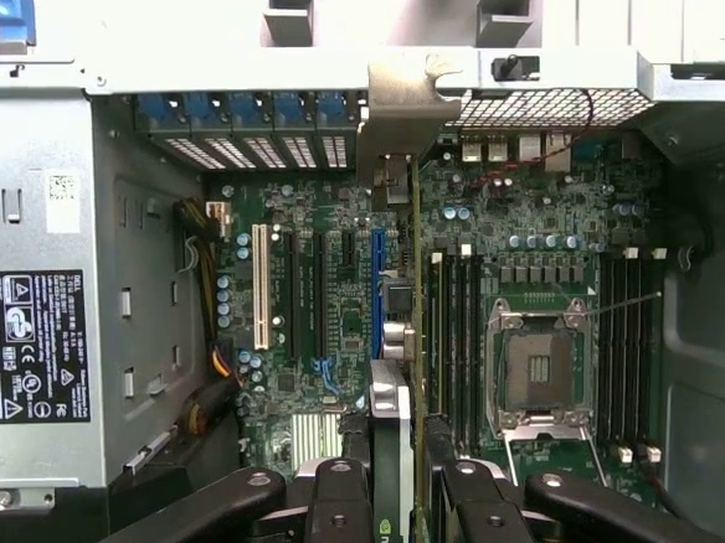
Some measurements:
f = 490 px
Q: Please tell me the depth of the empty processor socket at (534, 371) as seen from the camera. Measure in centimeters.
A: 34.8 centimeters
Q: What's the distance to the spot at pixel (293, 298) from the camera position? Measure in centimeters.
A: 34.4 centimeters
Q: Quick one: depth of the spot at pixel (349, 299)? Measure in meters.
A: 0.347 meters
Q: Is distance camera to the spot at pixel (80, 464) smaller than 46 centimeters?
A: yep
